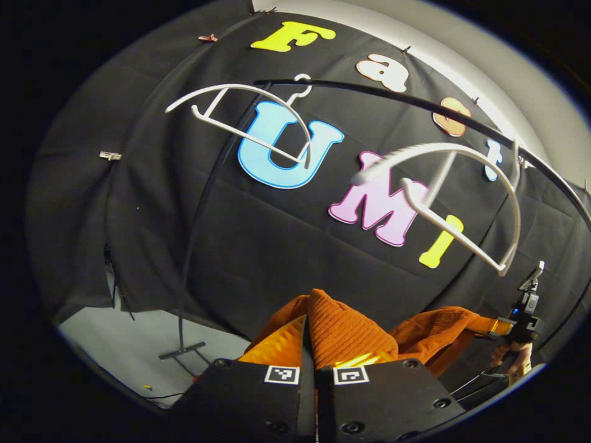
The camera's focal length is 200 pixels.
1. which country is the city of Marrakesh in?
Marrakesh is in Morocco.
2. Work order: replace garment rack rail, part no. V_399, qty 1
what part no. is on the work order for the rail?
Part no. V_399
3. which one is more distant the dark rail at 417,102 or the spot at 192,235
The spot at 192,235.
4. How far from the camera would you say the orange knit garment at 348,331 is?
3.6 in.
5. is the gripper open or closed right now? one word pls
Closed
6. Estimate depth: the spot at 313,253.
28.6 in.
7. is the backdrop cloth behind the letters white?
No, the backdrop cloth is black.
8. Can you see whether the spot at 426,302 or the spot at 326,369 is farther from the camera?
The spot at 426,302.
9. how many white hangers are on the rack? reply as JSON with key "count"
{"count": 2}
